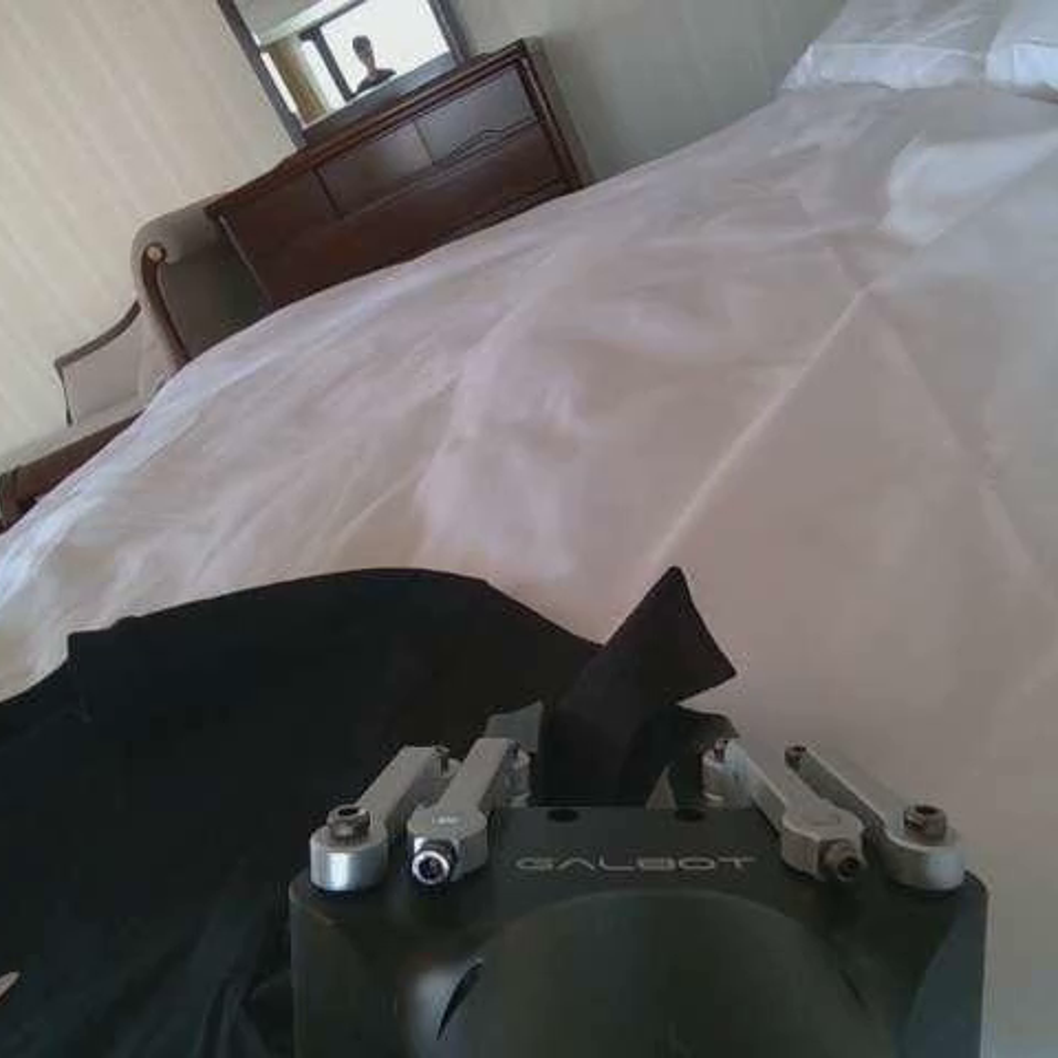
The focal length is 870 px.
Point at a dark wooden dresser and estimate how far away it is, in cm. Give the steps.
Pixel: (477, 148)
Endpoints: (237, 246), (560, 109)
Size in pixels = √((560 - 237)² + (246 - 109)²) = 351 px
True size ≈ 113.8 cm
Depth = focal length × true size / size in pixels = 870 × 113.8 / 351 = 282.1 cm
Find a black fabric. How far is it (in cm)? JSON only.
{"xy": [95, 836], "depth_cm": 33.9}
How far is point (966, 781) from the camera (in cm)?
19.7
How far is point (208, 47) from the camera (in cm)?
296.5
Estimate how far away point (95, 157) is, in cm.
317.8
